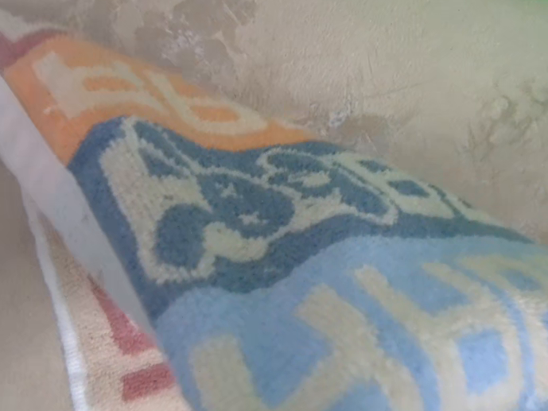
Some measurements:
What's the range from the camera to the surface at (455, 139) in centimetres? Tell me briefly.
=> It's about 22.5 centimeters away.
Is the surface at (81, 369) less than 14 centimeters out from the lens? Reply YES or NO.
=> NO.
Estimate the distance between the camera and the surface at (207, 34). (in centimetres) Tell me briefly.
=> About 23.3 centimeters from the camera.
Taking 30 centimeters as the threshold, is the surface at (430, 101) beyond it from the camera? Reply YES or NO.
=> NO.
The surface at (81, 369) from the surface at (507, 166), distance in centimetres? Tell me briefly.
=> I get 18.9 centimeters.
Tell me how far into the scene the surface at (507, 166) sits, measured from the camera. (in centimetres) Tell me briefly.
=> Roughly 22.4 centimeters.
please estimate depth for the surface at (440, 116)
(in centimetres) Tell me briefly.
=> The surface at (440, 116) sits about 22.6 centimeters away.
